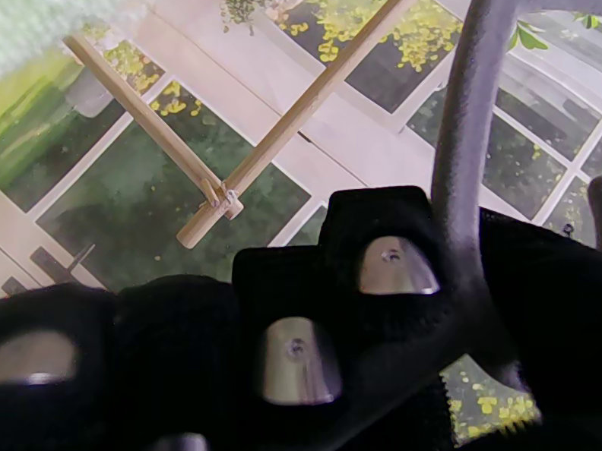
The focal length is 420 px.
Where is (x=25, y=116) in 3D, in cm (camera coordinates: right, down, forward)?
(-29.9, -11.8, 43.9)

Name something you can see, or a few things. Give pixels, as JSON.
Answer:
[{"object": "grey hanger", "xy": [468, 124]}]

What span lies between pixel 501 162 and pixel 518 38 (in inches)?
7.52

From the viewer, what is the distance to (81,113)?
442mm

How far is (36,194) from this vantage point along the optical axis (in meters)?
0.430

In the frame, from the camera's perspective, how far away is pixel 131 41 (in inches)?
18.03

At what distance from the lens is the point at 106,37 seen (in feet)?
1.502

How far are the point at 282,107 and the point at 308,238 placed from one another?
0.484 ft

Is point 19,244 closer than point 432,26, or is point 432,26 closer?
point 19,244

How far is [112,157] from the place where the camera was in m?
0.437

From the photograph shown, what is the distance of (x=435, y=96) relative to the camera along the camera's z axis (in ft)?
1.556

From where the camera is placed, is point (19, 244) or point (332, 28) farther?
point (332, 28)

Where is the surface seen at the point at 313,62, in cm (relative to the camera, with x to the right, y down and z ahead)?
(1.4, -18.8, 47.1)

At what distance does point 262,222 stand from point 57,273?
8.52 inches

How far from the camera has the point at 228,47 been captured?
464mm

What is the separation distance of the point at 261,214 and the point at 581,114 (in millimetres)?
410

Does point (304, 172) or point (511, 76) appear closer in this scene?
point (304, 172)

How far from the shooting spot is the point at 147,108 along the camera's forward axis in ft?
1.035
